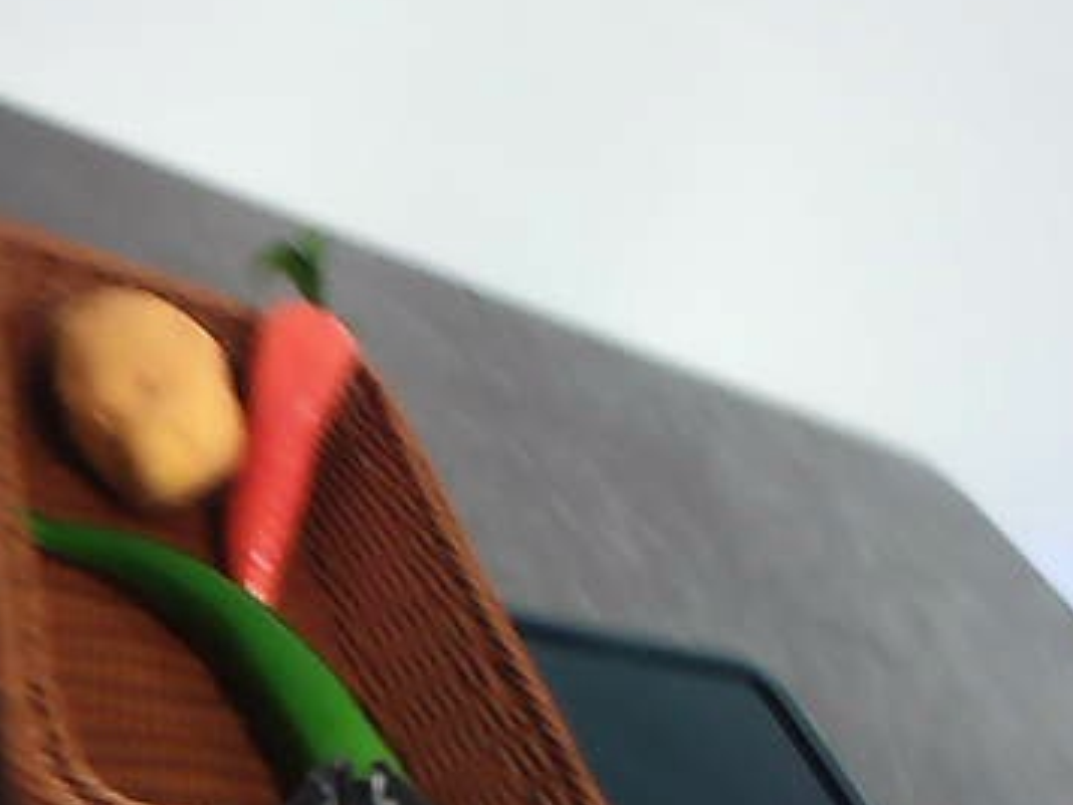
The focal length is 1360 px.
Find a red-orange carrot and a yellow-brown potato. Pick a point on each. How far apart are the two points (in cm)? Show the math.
Red-orange carrot: pixel (287, 432), depth: about 51.7 cm
Yellow-brown potato: pixel (146, 396), depth: about 47.3 cm
Difference across the image: about 4.8 cm
Depth difference = 51.7 - 47.3 = 4.4 cm
Total distance = sqrt(difference across the image^2 + depth difference^2) = sqrt(4.8^2 + 4.4^2) = 6.5 cm
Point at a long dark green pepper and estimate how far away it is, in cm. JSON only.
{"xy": [221, 634], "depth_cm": 44.4}
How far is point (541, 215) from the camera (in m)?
0.930
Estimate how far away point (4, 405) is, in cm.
42.2
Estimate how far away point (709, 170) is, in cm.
94.1
